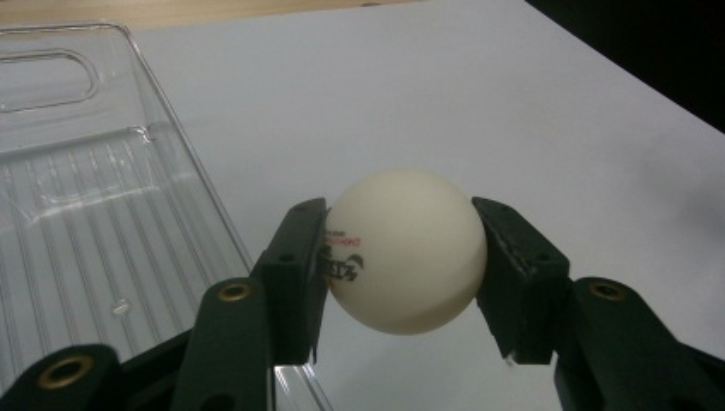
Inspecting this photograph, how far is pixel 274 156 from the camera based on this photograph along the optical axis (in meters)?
0.264

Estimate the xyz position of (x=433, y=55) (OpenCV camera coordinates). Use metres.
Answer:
(0.077, -0.163, 0.402)

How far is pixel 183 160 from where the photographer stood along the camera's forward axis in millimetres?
243

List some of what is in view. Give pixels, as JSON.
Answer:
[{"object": "white ball", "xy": [404, 250]}]

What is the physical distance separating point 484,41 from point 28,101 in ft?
1.442

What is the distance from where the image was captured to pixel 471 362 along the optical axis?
20.8 centimetres

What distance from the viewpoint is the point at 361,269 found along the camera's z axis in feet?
0.259

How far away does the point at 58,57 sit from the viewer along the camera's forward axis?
7.72 inches

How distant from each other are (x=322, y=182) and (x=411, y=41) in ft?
0.773

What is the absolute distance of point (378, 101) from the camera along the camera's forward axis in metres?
0.330

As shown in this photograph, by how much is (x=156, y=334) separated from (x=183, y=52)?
0.772 feet

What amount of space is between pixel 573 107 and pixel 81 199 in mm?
453

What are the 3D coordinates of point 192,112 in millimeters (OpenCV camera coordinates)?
(-125, -69, 271)

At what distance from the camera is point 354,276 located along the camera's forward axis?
3.19 inches

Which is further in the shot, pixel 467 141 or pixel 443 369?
pixel 467 141

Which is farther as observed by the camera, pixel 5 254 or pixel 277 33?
pixel 277 33

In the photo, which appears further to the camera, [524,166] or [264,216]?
[524,166]

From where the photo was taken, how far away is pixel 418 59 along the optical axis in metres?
0.389
